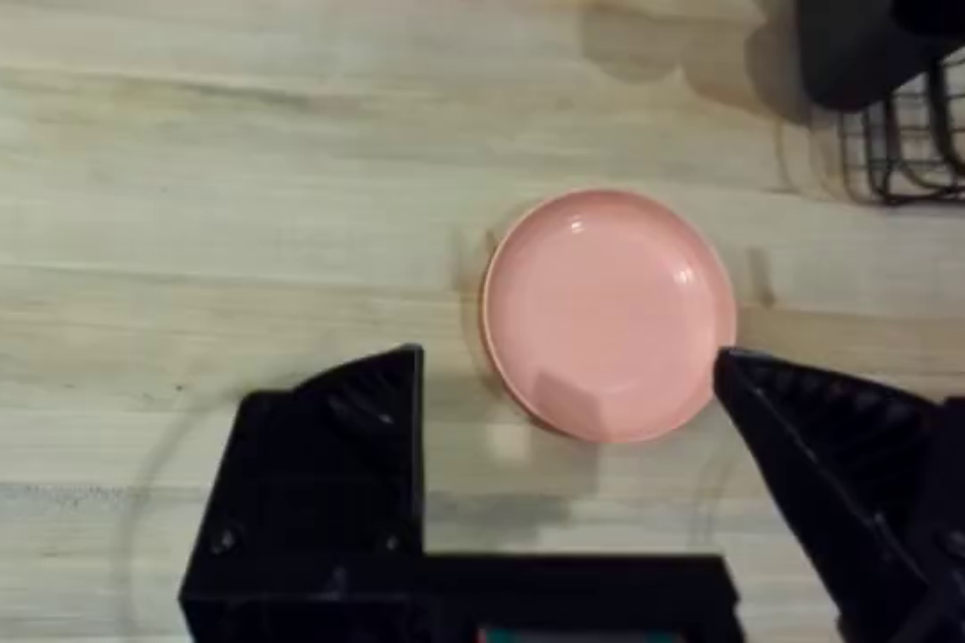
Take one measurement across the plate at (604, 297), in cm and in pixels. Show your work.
Real span ≈ 17.5 cm
Edges: (560, 430), (652, 201)
Span in the image = sqrt((652 - 560)^2 + (430 - 201)^2) = 247 px
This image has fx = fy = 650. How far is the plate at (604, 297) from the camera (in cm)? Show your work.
Distance = focal length * real span / span in the image = 650 * 17.5 / 247 = 46.1 cm
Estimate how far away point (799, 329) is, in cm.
47.6
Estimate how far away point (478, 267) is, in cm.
45.7
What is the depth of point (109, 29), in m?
0.457
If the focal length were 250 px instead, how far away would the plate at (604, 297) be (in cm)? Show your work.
Distance = focal length * real span / span in the image = 250 * 17.5 / 247 = 17.7 cm
